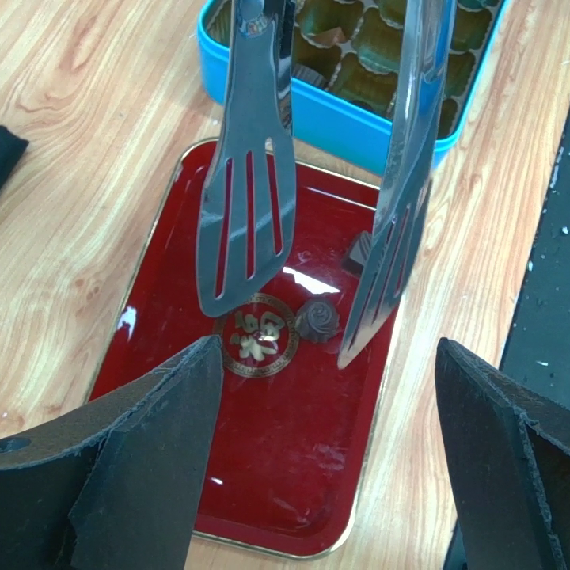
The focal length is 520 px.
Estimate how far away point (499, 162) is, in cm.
40.1
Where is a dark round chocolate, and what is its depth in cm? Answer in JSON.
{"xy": [318, 323], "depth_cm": 32.7}
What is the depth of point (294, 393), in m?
0.328
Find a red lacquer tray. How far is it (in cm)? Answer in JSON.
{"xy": [294, 428], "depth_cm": 32.2}
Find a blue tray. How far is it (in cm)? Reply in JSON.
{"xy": [336, 125], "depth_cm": 34.4}
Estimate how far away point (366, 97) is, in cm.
34.7
